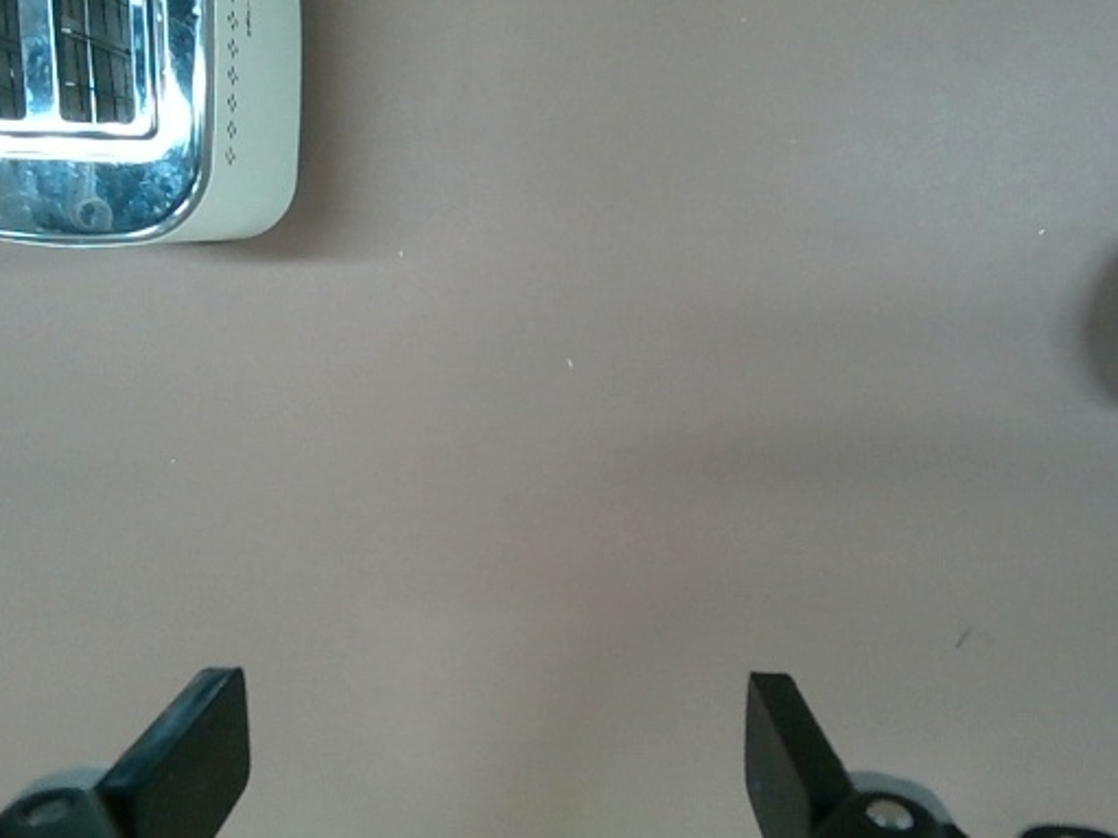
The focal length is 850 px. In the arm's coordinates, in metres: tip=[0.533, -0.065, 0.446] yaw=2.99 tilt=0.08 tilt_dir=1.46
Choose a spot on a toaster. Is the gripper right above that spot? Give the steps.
Toaster: pixel (88, 27)
Spot straight below the gripper: (533, 388)
Offset right in the image ≈ -0.209 m
Offset up in the image ≈ 0.208 m
Image right, in the arm's axes = (cos(yaw), sin(yaw)) = (cos(2.99), sin(2.99)) = (-0.989, 0.151)
Image up, in the arm's axes = (-sin(yaw), cos(yaw)) = (-0.151, -0.989)
Move = offset right × image right + offset up × image up = -0.209 × (-0.989, 0.151) + 0.208 × (-0.151, -0.989) = (0.175, -0.237) m
Target = tip + move = (0.533, -0.065) + (0.175, -0.237) = (0.708, -0.302) m
Length of the move = √(0.175² + (-0.237)²) = 0.295 m
Lined up (within 0.02 m)? 0.295 ≥ 0.02, so no
